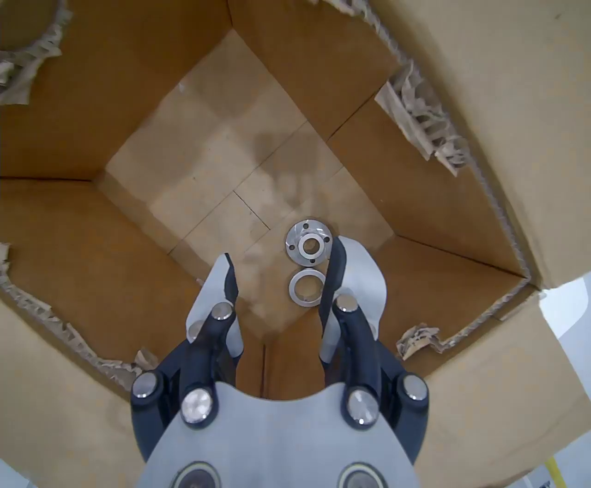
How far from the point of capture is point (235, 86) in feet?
0.737

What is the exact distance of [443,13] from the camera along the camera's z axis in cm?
8.7

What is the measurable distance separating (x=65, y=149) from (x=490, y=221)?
319mm

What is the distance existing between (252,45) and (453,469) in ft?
1.322

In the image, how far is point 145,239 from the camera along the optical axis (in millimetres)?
248

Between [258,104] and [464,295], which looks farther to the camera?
[258,104]

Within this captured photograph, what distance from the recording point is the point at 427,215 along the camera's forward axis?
0.179 meters

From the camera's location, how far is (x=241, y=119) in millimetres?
234

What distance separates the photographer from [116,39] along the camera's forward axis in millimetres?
134

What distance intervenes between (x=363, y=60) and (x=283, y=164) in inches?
5.70

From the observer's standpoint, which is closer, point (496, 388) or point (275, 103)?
point (496, 388)

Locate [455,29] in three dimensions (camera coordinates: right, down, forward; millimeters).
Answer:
(72, -95, 88)

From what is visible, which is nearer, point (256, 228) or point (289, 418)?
point (289, 418)

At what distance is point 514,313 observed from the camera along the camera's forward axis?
0.425 ft

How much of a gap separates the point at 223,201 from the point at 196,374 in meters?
0.215

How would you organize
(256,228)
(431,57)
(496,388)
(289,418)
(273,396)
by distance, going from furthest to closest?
1. (256,228)
2. (273,396)
3. (496,388)
4. (431,57)
5. (289,418)

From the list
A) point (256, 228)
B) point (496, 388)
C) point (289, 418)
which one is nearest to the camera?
point (289, 418)

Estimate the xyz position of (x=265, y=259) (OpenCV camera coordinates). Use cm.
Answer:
(-3.3, 2.1, 27.5)

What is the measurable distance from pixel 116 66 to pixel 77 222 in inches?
5.17

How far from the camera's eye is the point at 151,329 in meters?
0.179

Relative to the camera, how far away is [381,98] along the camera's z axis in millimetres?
119

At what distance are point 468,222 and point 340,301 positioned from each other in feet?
0.386

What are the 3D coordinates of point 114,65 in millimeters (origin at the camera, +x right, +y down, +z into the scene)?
(-131, -130, 150)
